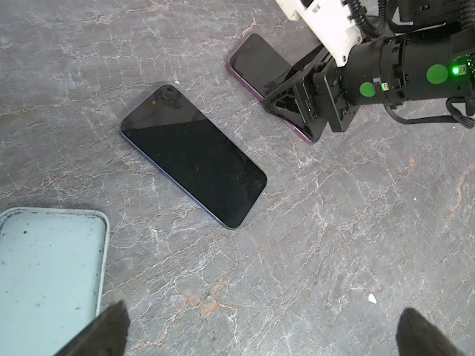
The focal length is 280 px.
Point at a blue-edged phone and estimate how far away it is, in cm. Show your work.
Location: (194, 157)
Endpoints: (140, 104), (250, 208)
Size in pixels = √((250 - 140)² + (208 - 104)²) = 151 px
Actual size ≈ 14.6 cm
Depth = focal length · actual size / size in pixels = 280 · 14.6 / 151 = 27.1 cm
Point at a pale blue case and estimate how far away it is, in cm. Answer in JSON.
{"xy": [35, 280], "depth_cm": 20.8}
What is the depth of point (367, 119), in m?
0.43
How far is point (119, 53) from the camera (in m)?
0.29
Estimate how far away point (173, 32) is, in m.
0.33
